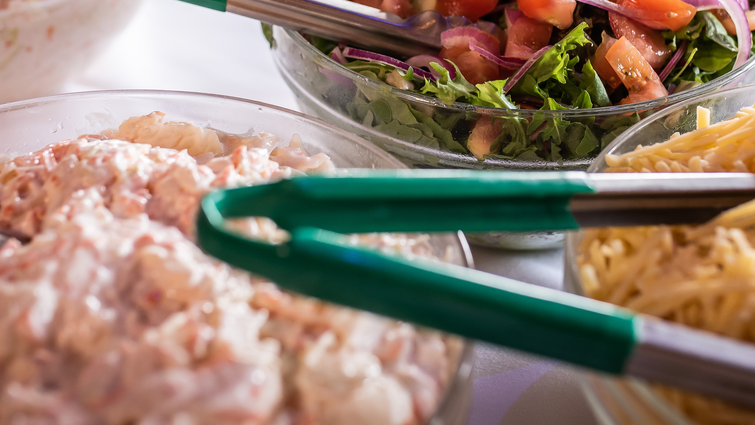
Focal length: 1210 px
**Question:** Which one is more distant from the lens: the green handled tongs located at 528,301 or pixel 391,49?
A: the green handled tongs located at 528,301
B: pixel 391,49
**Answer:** B

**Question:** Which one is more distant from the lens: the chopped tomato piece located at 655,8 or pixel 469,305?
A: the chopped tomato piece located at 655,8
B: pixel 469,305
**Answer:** A

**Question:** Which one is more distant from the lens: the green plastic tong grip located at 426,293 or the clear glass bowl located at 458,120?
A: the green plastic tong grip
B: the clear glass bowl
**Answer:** B

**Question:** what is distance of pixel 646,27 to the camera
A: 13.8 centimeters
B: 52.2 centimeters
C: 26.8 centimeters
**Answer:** B

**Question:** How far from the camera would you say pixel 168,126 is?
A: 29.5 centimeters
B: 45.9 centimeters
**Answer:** B

